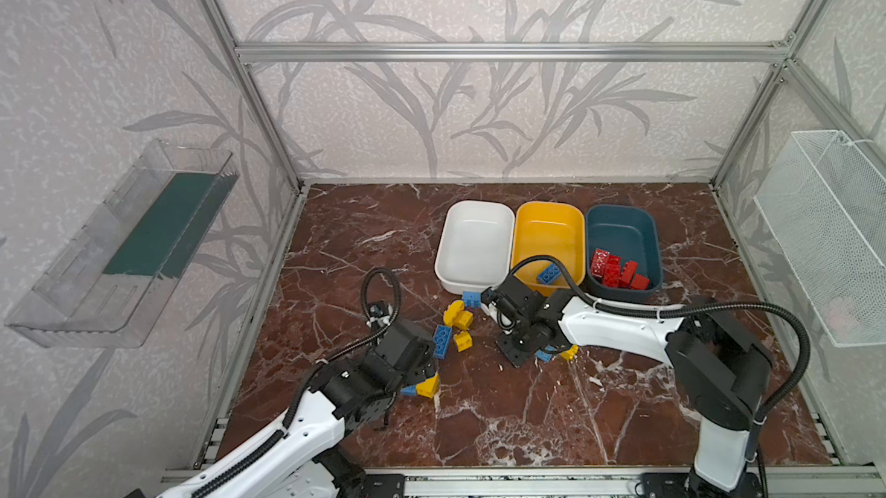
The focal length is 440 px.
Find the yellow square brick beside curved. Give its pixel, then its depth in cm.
(463, 320), 94.5 cm
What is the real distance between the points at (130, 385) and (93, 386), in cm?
6.9
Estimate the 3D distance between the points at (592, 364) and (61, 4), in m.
1.02
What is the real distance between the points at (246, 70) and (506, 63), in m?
0.57
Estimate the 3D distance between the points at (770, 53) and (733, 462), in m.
0.82
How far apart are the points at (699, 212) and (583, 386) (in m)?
0.58
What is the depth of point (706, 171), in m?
1.26
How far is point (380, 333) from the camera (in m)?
0.63
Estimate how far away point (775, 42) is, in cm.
95.4
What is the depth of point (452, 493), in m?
0.76
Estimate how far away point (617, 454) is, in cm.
79.8
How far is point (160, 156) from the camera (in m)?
0.78
